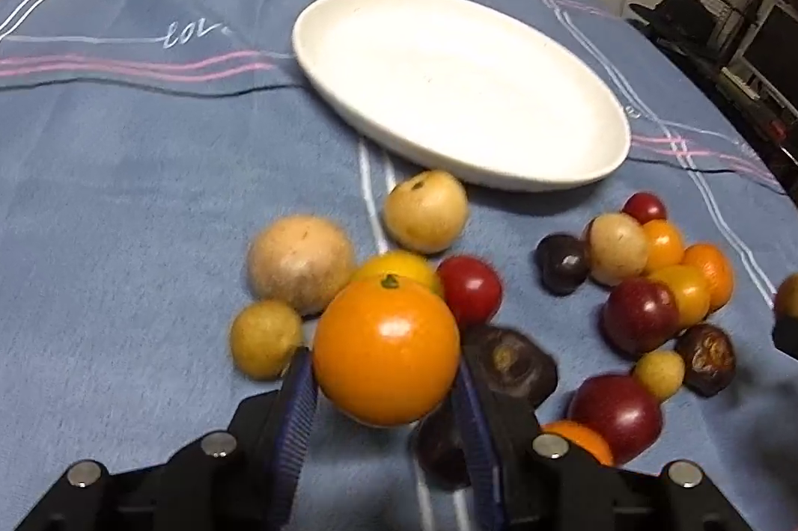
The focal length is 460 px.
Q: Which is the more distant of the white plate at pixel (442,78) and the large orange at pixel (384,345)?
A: The white plate.
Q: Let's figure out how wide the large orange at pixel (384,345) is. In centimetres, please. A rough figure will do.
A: 3 cm.
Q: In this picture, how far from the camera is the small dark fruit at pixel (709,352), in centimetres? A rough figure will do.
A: 20 cm.
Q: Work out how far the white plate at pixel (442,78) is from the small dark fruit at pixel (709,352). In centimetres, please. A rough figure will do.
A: 26 cm.
